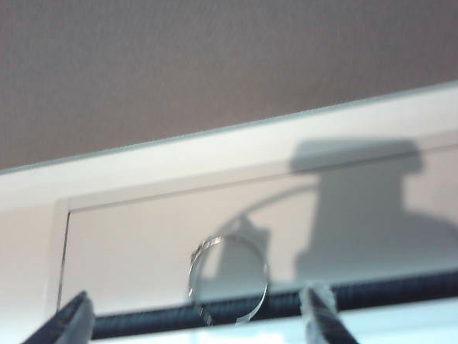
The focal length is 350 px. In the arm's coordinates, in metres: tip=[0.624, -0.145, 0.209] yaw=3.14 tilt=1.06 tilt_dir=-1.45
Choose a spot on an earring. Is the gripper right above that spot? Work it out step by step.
Earring: pixel (229, 278)
Going straight down, the gripper lands at: (270, 327)
Offset right in the image ~ -0.028 m
Offset up in the image ~ 0.030 m
Image right, in the arm's axes = (cos(yaw), sin(yaw)) = (cos(3.14), sin(3.14)) = (-1.000, 0.002)
Image up, in the arm's axes = (-sin(yaw), cos(yaw)) = (-0.002, -1.000)
Move = offset right * image right + offset up * image up = -0.028 * (-1.000, 0.002) + 0.030 * (-0.002, -1.000) = (0.028, -0.030) m
Goal = tip + move = (0.624, -0.145) + (0.028, -0.030) = (0.652, -0.175) m
Length of the move = sqrt(0.028**2 + (-0.030)**2) = 0.041 m
Lined up (within 0.02 m)? 0.041 >= 0.02, so no
